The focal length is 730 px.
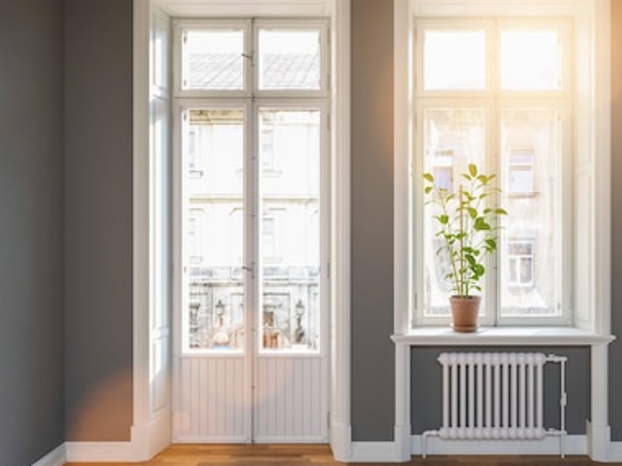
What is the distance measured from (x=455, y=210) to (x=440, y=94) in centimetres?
75

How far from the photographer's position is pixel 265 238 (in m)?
4.80

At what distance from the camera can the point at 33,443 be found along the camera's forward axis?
4118 millimetres

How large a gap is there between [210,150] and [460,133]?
1612 mm

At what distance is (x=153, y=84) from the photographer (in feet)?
14.7

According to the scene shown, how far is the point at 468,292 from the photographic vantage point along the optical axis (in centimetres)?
453

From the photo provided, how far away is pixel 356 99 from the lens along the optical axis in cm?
433

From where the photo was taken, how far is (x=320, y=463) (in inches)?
171

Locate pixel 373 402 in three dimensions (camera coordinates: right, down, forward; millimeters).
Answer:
(373, 1009, 4360)

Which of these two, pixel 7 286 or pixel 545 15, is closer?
pixel 7 286

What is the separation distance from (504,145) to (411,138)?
0.65 m

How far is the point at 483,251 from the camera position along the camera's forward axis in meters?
4.58

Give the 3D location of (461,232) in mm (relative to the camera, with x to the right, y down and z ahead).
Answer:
(915, -5, 4384)

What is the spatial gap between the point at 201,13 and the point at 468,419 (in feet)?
9.92

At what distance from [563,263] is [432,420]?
4.23 ft

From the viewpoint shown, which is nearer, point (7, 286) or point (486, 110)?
point (7, 286)

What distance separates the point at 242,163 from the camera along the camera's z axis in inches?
189

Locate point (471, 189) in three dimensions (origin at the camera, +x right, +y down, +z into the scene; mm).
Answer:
(1020, -276, 4579)

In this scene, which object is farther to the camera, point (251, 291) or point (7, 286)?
point (251, 291)

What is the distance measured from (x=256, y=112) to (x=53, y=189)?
1.31 m

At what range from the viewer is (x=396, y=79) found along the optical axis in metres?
4.30
